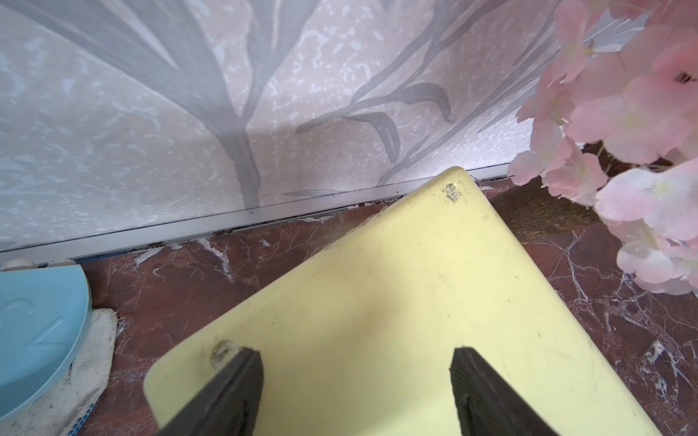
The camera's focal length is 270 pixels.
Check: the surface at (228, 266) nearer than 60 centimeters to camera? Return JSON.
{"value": true}
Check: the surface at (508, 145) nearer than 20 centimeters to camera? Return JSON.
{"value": false}
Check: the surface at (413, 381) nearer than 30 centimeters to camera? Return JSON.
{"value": true}
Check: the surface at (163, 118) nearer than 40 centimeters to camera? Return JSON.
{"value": true}
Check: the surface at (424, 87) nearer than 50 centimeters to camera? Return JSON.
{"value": true}
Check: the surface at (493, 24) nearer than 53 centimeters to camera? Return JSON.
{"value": true}
